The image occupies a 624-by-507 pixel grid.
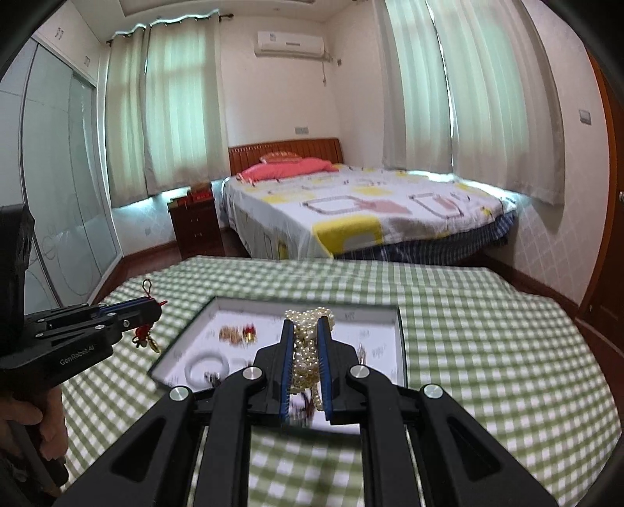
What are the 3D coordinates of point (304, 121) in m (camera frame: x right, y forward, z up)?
(0.003, 2.494, 1.773)

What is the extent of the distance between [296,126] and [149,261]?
2.25 metres

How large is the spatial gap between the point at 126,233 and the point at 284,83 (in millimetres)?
2506

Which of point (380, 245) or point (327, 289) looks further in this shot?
point (380, 245)

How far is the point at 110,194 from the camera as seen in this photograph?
181.0cm

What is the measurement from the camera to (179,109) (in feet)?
5.89

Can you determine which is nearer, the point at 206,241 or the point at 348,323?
the point at 348,323

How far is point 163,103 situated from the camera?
1.65 m

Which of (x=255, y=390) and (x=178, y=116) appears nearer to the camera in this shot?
(x=255, y=390)

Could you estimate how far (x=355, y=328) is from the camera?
369 mm

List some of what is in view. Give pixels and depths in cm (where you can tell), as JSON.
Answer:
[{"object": "charm", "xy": [145, 339], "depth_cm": 16.5}, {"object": "bed", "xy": [351, 211], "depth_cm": 75.4}, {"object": "dark nightstand", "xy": [193, 226], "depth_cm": 207.6}, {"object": "tray", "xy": [402, 343], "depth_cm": 28.5}, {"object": "pearl necklace", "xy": [308, 351]}, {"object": "white bangle", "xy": [207, 367]}]

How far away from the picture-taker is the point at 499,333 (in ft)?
0.97

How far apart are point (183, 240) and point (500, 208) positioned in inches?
100.24

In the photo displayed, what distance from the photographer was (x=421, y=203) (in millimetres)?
914

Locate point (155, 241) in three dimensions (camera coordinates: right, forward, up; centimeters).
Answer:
(-164.3, 227.9, 29.2)

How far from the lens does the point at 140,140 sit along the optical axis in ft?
5.56

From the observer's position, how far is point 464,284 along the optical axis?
468 mm

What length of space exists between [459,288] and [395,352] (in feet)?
0.75
